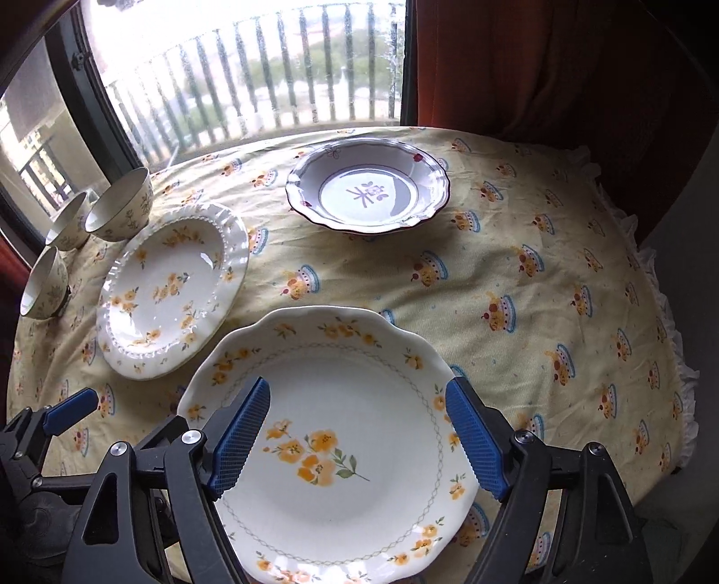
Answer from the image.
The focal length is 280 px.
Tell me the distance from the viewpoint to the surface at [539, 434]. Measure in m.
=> Roughly 0.181 m.
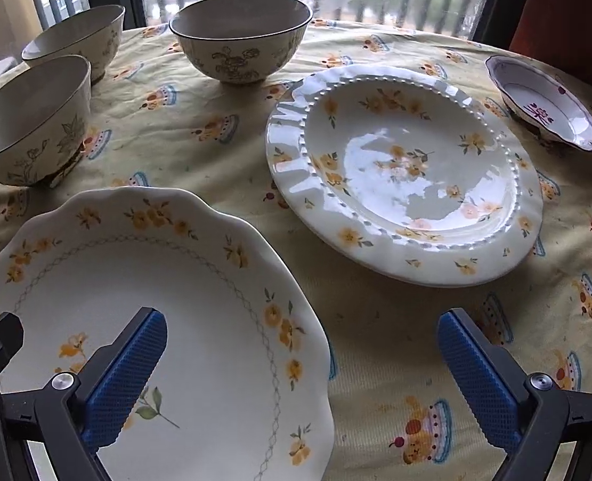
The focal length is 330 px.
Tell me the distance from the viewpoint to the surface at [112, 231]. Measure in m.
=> Roughly 0.174 m.
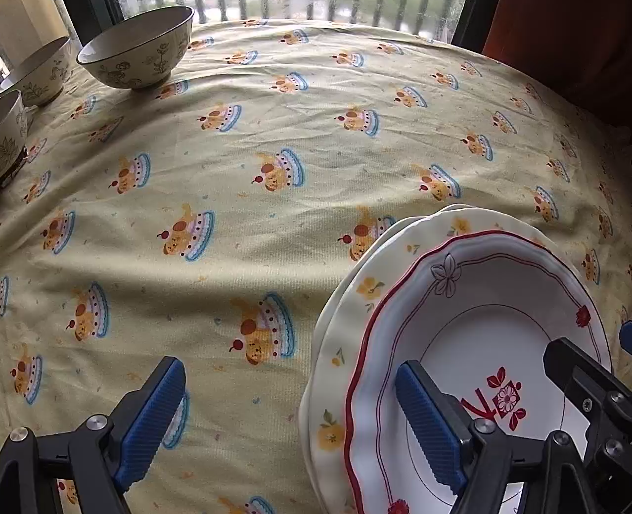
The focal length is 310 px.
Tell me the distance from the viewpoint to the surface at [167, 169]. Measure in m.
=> Roughly 0.207 m.
